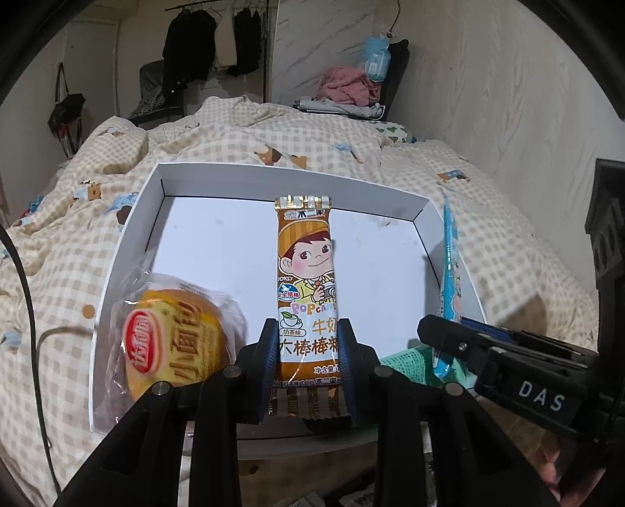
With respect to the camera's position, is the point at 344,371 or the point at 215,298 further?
the point at 215,298

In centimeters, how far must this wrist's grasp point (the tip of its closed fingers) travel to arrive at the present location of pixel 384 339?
6.6

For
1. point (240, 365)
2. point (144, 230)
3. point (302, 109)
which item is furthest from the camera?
point (302, 109)

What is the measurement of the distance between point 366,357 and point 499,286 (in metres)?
0.168

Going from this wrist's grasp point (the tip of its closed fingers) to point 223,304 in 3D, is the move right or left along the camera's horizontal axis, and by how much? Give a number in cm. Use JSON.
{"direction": "left", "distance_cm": 5.3}

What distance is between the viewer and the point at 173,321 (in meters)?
0.087

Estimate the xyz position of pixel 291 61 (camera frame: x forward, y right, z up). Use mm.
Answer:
(1164, -97, 1375)

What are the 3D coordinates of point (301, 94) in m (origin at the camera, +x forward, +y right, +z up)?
(1.359, -0.036, 1.197)

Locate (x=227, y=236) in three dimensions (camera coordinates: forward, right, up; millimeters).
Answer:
(175, -60, 22)

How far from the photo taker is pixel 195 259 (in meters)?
0.158

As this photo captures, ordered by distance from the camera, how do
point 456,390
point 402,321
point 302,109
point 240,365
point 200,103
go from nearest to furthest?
point 456,390
point 240,365
point 402,321
point 302,109
point 200,103

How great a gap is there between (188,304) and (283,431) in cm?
9.3

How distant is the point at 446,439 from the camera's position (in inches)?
1.90

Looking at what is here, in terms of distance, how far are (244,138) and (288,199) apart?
130mm

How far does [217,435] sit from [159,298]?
0.065 metres

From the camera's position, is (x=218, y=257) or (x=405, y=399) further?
(x=218, y=257)

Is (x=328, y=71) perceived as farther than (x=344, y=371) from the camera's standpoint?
Yes

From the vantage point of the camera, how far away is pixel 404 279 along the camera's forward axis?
197mm

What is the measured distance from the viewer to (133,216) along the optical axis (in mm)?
126

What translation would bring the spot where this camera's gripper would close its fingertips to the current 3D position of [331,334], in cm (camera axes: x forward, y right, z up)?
(-1.8, 1.2, 0.2)

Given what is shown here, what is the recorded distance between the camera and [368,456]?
0.367 feet

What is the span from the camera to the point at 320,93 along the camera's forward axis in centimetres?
101.8

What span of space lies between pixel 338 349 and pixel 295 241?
0.066 m

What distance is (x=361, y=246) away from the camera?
20.4 centimetres

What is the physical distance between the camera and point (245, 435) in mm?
114

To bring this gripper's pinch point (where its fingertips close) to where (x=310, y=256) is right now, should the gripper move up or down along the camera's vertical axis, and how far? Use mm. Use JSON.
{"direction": "up", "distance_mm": 40}

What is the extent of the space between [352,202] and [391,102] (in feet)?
4.182
